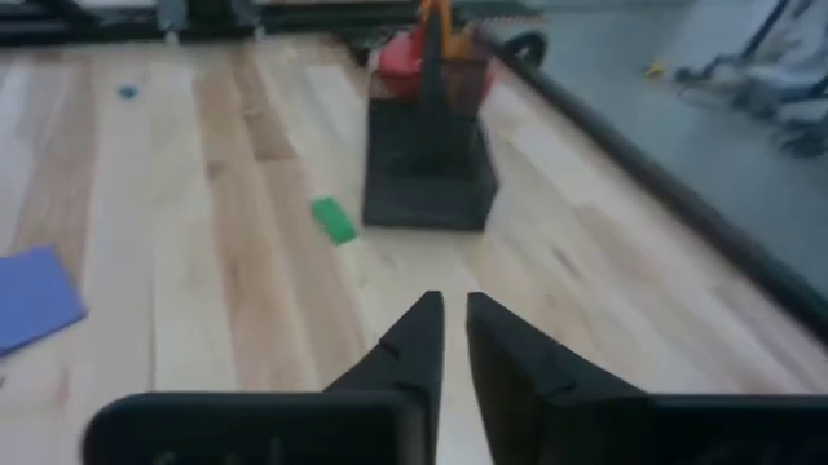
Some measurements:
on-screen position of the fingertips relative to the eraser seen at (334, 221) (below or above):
below
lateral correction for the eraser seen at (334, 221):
left
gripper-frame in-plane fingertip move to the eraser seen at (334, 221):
left: 7.7cm, down: 5.5cm
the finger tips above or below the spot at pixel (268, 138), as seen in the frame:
below
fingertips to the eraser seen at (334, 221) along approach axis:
22.8cm
